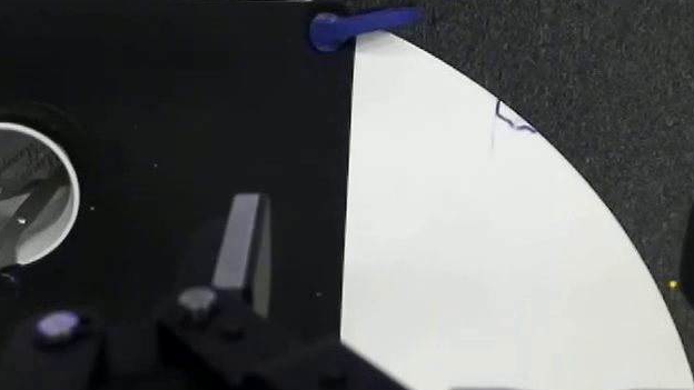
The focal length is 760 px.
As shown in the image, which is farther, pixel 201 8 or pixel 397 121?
pixel 397 121

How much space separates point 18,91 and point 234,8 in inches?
6.38

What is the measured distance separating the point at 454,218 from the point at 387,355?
0.126 metres

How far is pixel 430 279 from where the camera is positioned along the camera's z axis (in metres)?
0.638

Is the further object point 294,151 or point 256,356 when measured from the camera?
point 294,151

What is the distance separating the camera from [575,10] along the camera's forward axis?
1.409 m

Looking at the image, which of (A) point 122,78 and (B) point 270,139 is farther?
(B) point 270,139

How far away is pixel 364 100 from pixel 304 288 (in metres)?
0.156

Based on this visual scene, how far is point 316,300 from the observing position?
2.020 ft

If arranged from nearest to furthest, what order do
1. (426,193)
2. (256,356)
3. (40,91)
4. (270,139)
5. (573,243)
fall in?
(256,356) < (40,91) < (270,139) < (426,193) < (573,243)

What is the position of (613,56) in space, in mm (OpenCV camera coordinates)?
(508, -267, 1452)

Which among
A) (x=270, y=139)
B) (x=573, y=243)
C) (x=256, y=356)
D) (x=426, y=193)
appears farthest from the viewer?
(x=573, y=243)

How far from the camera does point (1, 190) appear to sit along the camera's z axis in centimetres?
47.7

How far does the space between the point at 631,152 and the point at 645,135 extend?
1.78 inches

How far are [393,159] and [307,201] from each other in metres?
0.076

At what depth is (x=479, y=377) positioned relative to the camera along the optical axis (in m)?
0.673

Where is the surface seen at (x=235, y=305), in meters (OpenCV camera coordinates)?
(-0.017, 0.016, 0.116)

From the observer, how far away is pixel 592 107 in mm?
1468

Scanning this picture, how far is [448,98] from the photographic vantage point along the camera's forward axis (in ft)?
1.979

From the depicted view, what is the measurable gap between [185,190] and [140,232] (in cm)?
4.5

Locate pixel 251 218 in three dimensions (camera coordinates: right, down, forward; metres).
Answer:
(-0.018, 0.004, 0.147)

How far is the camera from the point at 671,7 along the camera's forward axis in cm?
145.6

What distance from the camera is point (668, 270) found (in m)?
1.610
